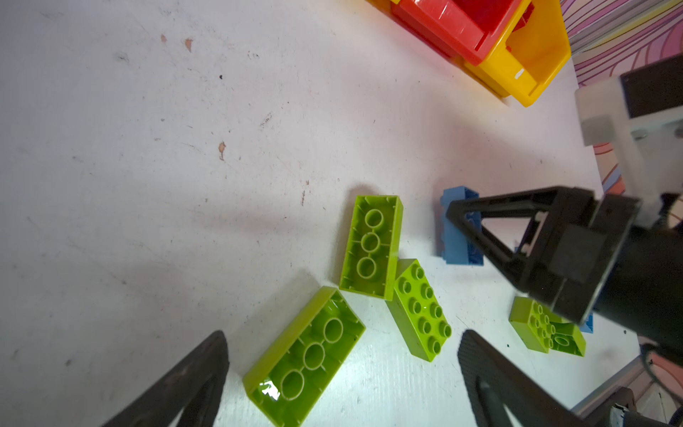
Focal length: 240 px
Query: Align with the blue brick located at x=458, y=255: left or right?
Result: right
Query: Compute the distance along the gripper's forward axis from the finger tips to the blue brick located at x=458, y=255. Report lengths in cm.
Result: 10.7 cm
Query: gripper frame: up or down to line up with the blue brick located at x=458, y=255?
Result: down
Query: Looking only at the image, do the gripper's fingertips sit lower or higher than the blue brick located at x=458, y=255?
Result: lower
